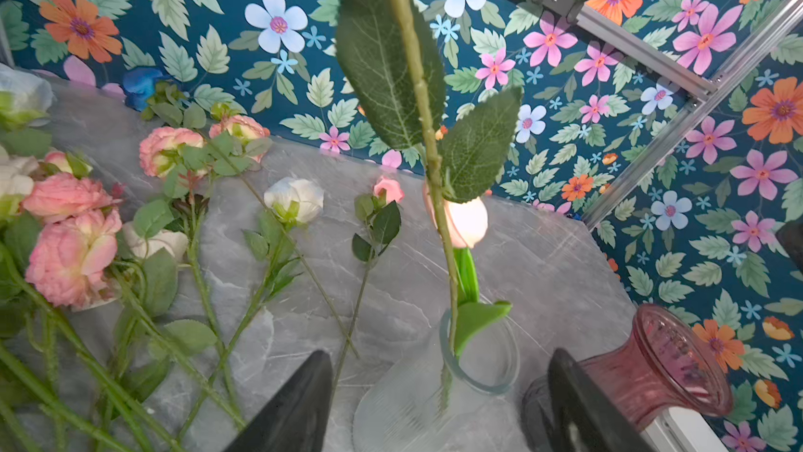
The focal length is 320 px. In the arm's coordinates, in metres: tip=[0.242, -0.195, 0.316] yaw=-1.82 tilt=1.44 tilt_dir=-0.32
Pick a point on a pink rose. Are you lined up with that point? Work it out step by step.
Pink rose: pixel (73, 251)
Spot straight below the gripper: below the picture
Error right in the picture ≈ -0.229 m
Error up in the picture ≈ 0.138 m
Picture right, in the arm's axes = (cos(yaw), sin(yaw)) = (cos(-1.82), sin(-1.82)) = (-0.247, -0.969)
Picture up, in the arm's axes = (-sin(yaw), cos(yaw)) = (0.969, -0.247)
Move = error right × picture right + error up × picture up = -0.229 × (-0.247, -0.969) + 0.138 × (0.969, -0.247) = (0.190, 0.188) m
Goal = tip + move = (0.242, -0.195) + (0.190, 0.188) = (0.432, -0.007) m
Distance to move = √(0.190² + 0.188²) = 0.267 m
Lined up (within 0.02 m)? 0.267 ≥ 0.02, so no
